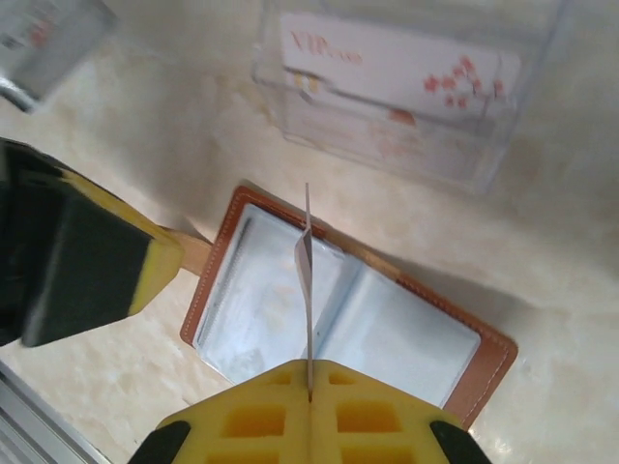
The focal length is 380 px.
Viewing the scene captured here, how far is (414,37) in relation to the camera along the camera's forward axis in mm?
135

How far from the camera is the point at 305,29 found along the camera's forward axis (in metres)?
0.150

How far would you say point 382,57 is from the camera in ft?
0.466

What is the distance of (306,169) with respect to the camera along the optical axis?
0.658 feet

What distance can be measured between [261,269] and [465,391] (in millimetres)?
116

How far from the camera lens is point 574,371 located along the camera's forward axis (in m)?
0.163

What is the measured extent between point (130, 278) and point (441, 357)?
0.144 meters

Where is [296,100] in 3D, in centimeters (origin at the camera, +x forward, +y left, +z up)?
(19.9, 0.7, 7.1)

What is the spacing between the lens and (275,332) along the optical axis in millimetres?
201

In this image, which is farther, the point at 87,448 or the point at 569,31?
the point at 87,448

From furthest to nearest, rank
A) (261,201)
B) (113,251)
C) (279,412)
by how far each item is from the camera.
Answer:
(261,201) > (113,251) > (279,412)

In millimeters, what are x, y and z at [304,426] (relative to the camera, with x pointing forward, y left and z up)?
(64, 1, -32)

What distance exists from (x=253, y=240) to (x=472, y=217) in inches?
4.30

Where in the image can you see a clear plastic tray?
(445, 116)

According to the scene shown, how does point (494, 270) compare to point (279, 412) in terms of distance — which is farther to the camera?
point (494, 270)

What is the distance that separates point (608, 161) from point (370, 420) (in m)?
0.151

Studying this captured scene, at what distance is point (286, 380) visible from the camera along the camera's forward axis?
0.264 feet

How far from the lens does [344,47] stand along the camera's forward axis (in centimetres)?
14.6
